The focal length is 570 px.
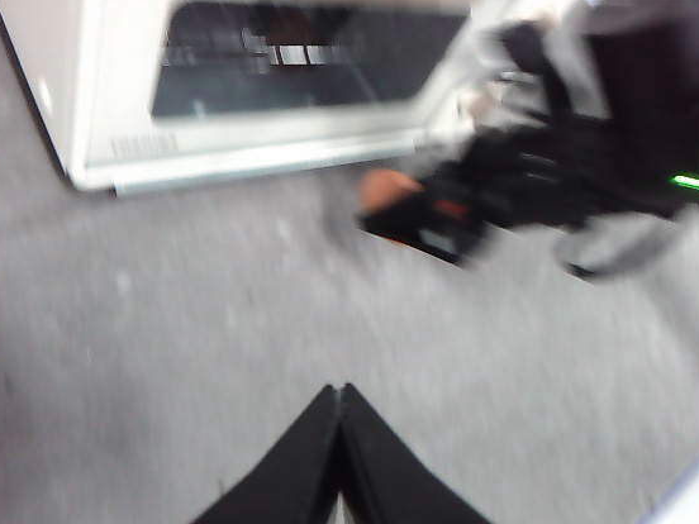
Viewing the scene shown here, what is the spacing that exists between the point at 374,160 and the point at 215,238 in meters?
0.18

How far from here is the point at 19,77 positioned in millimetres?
411

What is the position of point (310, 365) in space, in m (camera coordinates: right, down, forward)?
(-0.026, 0.069, 0.381)

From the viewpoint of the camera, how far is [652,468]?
1.497 ft

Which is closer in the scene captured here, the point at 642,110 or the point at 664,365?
the point at 642,110

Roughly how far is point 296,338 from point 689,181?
9.62 inches

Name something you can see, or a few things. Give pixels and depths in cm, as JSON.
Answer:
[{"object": "egg", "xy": [390, 193], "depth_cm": 38.9}, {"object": "oven", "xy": [104, 98], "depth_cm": 30.5}]

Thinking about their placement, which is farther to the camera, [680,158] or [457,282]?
[457,282]

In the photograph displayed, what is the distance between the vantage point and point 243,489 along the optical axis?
0.08 m

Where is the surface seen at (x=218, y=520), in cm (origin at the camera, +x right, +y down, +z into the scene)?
(-1.7, 3.3, 7.4)

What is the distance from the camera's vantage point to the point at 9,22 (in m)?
0.38

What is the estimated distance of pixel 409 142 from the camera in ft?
1.70

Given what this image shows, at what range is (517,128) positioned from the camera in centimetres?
34.9

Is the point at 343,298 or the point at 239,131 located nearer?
the point at 239,131

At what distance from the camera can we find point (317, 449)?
0.09 m

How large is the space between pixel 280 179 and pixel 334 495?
378mm

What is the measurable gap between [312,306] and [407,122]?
18.7 centimetres

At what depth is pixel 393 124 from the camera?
1.580 ft
